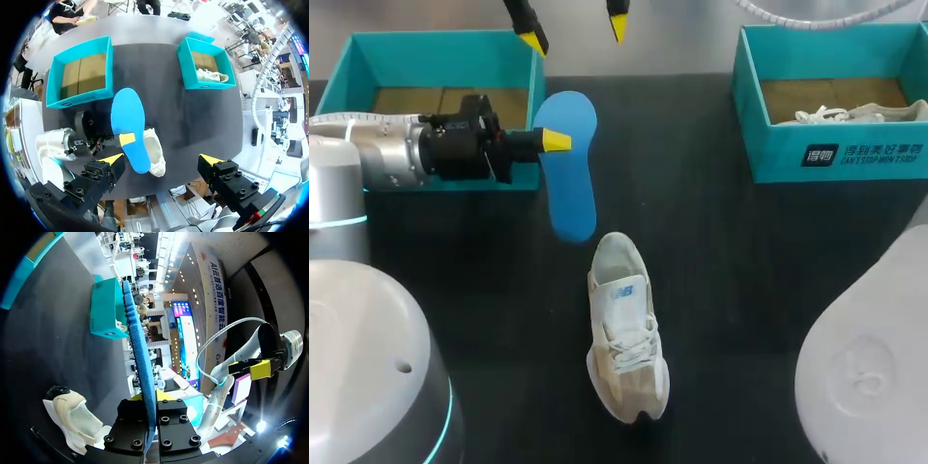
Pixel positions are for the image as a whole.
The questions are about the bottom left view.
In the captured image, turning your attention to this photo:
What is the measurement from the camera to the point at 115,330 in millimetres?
463

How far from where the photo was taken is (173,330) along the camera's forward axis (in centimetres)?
703.0

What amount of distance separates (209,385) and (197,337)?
3490mm

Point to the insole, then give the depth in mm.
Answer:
(139, 348), 65 mm

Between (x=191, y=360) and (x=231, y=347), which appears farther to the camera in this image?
(x=191, y=360)

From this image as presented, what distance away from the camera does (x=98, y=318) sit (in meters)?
0.417

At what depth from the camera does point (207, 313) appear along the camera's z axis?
510.1 cm

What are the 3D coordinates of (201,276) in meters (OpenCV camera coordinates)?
(2.812, -4.310, 4.336)

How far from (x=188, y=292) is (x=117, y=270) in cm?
699.2

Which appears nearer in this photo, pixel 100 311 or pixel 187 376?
pixel 100 311

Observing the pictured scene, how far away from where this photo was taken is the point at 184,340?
7005mm

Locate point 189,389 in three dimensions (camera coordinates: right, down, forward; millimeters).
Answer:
(1803, 1976, 4717)

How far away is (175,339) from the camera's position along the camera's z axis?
278.73 inches

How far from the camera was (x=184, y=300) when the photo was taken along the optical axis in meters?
6.685

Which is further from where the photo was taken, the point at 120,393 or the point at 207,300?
the point at 207,300

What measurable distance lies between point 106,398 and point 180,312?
7.366 metres

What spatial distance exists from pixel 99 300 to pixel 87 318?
4.27 inches

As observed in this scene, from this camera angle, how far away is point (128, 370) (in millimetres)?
3796
